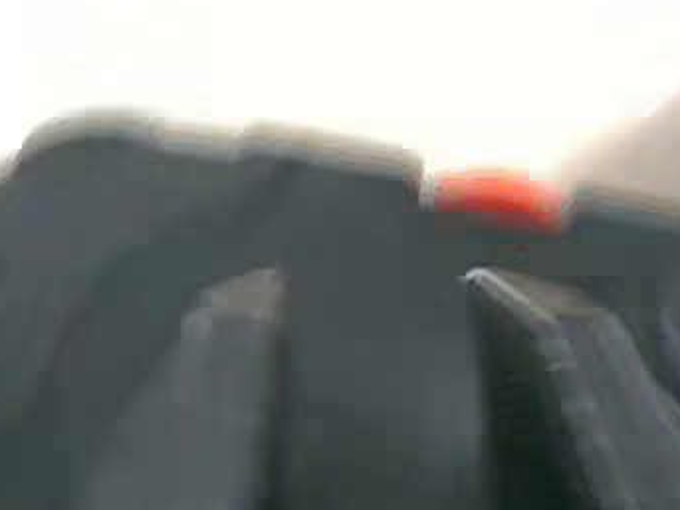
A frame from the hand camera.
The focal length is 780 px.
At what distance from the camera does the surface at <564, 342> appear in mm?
70 mm or so.
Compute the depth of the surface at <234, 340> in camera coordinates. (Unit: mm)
It's 72 mm away.
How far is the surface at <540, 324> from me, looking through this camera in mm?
Its depth is about 72 mm.
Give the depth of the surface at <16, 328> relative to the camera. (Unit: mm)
The depth is 143 mm.
